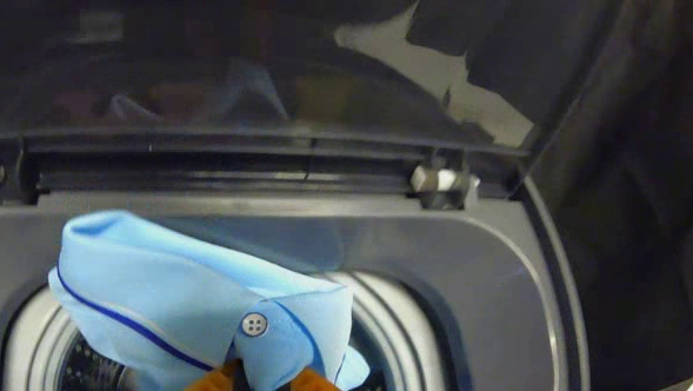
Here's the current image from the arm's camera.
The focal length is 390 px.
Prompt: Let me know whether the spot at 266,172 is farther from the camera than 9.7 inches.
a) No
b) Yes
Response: a)

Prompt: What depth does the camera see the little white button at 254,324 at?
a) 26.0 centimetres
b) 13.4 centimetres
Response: b)

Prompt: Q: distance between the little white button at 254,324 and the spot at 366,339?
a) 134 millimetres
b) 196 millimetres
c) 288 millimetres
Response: a)

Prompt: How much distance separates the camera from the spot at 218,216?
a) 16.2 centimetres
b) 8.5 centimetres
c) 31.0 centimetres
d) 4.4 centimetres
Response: a)

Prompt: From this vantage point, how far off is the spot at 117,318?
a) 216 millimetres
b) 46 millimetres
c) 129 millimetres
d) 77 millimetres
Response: c)

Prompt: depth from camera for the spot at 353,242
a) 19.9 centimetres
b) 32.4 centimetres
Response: a)

